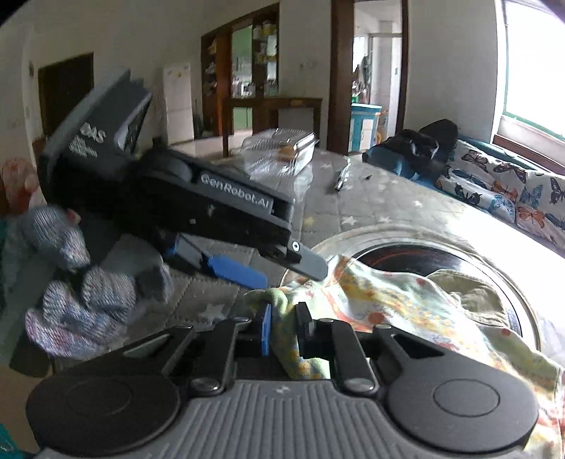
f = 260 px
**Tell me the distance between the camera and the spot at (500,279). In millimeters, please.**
About 261 millimeters.

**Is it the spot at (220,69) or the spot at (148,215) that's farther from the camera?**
It would be the spot at (220,69).

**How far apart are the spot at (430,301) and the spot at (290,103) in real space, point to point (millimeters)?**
Somewhere around 2579 millimeters.

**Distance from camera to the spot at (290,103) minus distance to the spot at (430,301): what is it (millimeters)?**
Around 2125 millimeters, I think.

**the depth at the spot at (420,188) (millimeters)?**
Approximately 523 millimeters.

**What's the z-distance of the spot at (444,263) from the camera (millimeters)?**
Maybe 297 millimeters.

